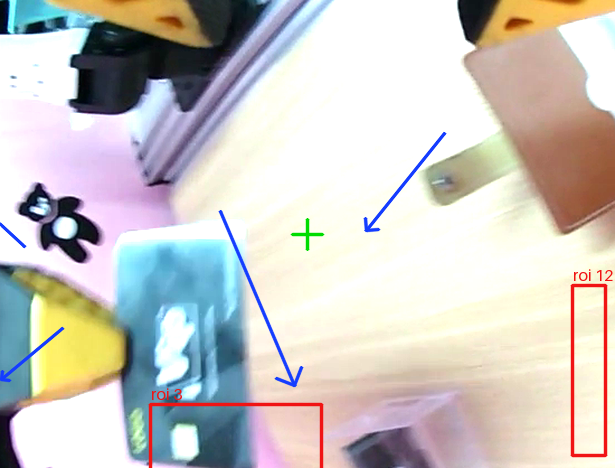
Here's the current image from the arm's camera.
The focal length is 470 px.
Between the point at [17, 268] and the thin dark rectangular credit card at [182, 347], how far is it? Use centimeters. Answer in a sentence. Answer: Going straight from the thin dark rectangular credit card at [182, 347] to the point at [17, 268] covers 8.4 cm.
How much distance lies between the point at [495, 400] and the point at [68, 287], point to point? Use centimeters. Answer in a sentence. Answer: Between the point at [495, 400] and the point at [68, 287], the distance is 28.8 cm.
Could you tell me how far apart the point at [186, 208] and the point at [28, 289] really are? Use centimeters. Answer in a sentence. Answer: The distance of the point at [186, 208] from the point at [28, 289] is about 47.7 cm.
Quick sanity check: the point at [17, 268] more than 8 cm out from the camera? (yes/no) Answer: yes
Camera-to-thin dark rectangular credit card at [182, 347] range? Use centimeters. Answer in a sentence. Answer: The estimated depth of the thin dark rectangular credit card at [182, 347] from the camera is 15.7 cm.
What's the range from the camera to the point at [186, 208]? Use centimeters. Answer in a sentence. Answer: In this image, the depth of the point at [186, 208] is roughly 62.1 cm.
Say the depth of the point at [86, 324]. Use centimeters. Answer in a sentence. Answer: The camera sees the point at [86, 324] at a depth of 15.5 cm.
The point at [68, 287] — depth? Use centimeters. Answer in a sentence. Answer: The picture puts the point at [68, 287] at a depth of 17.7 cm.
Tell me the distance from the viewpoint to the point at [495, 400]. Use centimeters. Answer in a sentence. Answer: From the lens, the point at [495, 400] is about 30.8 cm away.
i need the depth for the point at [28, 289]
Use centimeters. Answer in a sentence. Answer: Seen from the camera, the point at [28, 289] lies at a depth of 15.1 cm.
